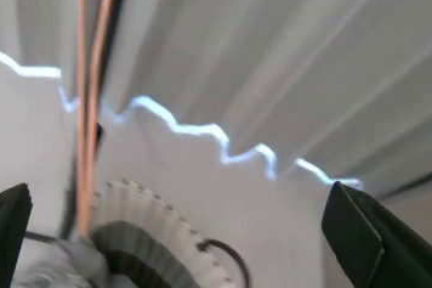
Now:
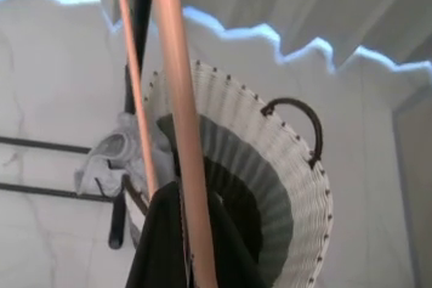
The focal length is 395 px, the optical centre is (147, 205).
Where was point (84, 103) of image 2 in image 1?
[26, 181]
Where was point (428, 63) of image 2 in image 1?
[356, 181]
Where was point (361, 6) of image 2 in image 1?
[301, 128]
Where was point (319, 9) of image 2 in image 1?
[265, 123]
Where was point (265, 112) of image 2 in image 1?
[199, 247]
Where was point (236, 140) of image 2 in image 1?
[171, 257]
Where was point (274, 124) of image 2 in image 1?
[207, 260]
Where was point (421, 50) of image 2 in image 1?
[351, 170]
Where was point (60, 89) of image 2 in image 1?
[3, 162]
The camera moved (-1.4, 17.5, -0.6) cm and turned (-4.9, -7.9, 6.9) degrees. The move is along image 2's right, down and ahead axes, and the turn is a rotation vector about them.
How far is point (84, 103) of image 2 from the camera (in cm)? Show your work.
Match in image 1: (26, 181)
Lens distortion: small
Without the rotation = (26, 181) rotated by (4.9, 7.9, -6.9) degrees = (79, 159)
Parallax in y = 159 - 103 = 56 px
Pixels from centre = 159 - 205 = -46 px
Depth = (focal length * move down - pixels from centre * move ahead) / parallax = (395 * 17.5 - (-46) * (-0.6)) / 56 = (6912.5 - 27.6) / 56 = 6884.9 / 56 = 122.9 cm
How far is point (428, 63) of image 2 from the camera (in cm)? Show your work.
Match in image 1: (356, 181)
Lens distortion: too large to triangulate
Depth by eye ≈ 136.4 cm
